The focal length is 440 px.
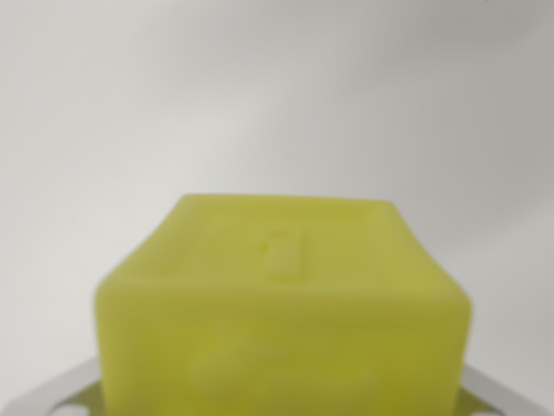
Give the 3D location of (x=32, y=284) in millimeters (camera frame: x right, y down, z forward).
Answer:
(-181, 54, 319)

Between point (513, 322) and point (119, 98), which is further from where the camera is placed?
point (513, 322)

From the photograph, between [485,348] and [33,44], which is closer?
[33,44]

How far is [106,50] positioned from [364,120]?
0.167 m

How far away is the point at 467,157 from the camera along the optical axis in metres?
0.288

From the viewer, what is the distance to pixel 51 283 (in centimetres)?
31.8

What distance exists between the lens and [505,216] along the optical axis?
0.299m

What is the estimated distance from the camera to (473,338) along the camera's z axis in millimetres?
326

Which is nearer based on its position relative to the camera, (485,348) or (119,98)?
(119,98)

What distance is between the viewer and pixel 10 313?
1.067 feet

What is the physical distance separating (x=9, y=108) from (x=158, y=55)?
0.104 metres

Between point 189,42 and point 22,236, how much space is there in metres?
0.177

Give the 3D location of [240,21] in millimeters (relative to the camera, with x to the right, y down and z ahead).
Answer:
(-27, -114, 267)

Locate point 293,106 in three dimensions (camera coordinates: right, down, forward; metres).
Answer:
(0.006, -0.066, 0.281)

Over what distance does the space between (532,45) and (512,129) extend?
0.051 meters

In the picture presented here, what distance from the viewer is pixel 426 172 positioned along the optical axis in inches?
11.47

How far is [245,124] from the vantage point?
284 mm

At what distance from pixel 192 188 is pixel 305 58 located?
11.2 centimetres

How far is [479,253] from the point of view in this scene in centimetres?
30.7

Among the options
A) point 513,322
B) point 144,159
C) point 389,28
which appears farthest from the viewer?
point 513,322

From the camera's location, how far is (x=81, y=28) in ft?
0.884

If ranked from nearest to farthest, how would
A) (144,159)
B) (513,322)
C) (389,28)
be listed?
1. (389,28)
2. (144,159)
3. (513,322)

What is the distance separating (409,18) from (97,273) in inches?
10.55
